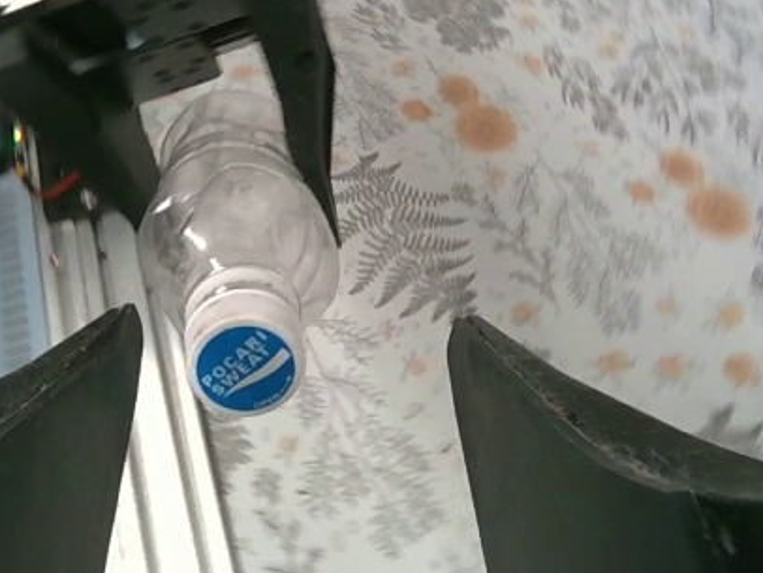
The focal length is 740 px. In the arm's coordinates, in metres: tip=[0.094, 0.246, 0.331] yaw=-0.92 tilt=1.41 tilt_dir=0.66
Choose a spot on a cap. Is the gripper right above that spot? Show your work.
Cap: at (243, 357)
Going straight down, the gripper lands at: (334, 554)
Error right in the picture ≈ -0.015 m
Error up in the picture ≈ 0.008 m
Picture right, in the arm's axes = (cos(yaw), sin(yaw)) = (cos(-0.92), sin(-0.92)) = (0.606, -0.796)
Picture up, in the arm's axes = (-sin(yaw), cos(yaw)) = (0.796, 0.606)
Move = error right × picture right + error up × picture up = -0.015 × (0.606, -0.796) + 0.008 × (0.796, 0.606) = (-0.003, 0.017) m
Goal = tip + move = (0.094, 0.246) + (-0.003, 0.017) = (0.091, 0.263) m
Length of the move = √((-0.003)² + 0.017²) = 0.017 m
Lined up (within 0.02 m)? 0.017 < 0.02, so yes
